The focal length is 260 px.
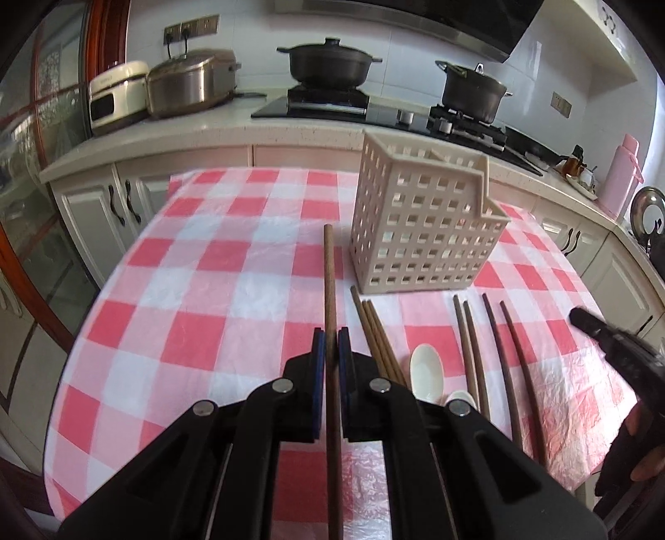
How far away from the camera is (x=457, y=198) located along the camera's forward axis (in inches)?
7.34

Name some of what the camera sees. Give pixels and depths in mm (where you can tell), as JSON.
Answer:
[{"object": "white spoon", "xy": [425, 369], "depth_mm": 188}, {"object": "single brown chopstick", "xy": [328, 273]}, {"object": "beige perforated utensil basket", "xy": [420, 232], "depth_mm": 210}]

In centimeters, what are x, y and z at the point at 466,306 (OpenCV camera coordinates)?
(15.3, 3.7, 26.1)

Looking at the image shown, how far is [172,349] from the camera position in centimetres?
19.3

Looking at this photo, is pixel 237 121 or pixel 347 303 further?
pixel 237 121

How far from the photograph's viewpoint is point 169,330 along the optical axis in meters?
0.21

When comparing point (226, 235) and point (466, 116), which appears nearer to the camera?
point (226, 235)

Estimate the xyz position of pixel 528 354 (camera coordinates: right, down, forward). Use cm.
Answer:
(22.7, 9.3, 22.0)

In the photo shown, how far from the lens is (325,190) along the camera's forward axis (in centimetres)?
42.6

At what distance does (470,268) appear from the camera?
0.26 meters

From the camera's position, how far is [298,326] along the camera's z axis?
229 millimetres

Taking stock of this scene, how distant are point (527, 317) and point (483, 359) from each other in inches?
4.57

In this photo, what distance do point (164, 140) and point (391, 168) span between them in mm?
494

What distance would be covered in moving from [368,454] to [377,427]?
0.419 feet

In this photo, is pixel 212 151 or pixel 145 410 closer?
pixel 145 410

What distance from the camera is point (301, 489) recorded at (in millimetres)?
130

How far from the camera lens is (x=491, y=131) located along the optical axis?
1.927 ft

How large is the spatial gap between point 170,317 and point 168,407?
93mm
